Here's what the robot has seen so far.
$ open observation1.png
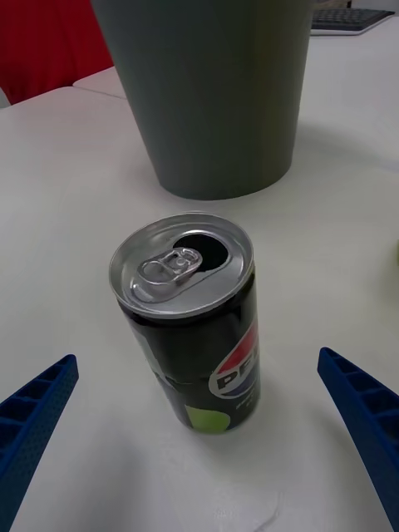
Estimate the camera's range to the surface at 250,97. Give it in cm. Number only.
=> 25.9
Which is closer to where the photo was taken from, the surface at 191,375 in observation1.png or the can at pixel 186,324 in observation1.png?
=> can at pixel 186,324 in observation1.png
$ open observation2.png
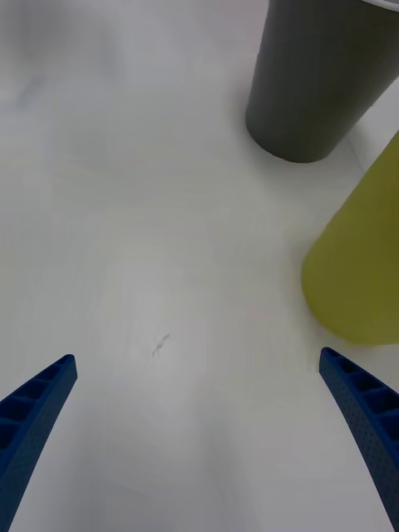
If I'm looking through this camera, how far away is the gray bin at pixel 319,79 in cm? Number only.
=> 37.0
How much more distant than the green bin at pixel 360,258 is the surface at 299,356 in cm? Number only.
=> 8.2
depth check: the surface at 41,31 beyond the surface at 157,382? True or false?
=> true
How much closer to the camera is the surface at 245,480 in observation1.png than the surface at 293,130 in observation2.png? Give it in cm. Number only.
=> 29.8
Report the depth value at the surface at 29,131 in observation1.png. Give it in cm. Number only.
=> 56.8
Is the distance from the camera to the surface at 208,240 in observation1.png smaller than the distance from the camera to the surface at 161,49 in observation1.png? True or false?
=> true
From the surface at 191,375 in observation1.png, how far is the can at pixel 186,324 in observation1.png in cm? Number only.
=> 3.2
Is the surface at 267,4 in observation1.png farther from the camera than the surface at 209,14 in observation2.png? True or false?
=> false
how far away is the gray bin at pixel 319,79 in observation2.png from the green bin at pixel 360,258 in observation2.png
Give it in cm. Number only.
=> 22.0
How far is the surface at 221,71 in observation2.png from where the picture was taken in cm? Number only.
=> 55.6
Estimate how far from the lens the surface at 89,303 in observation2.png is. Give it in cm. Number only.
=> 35.7
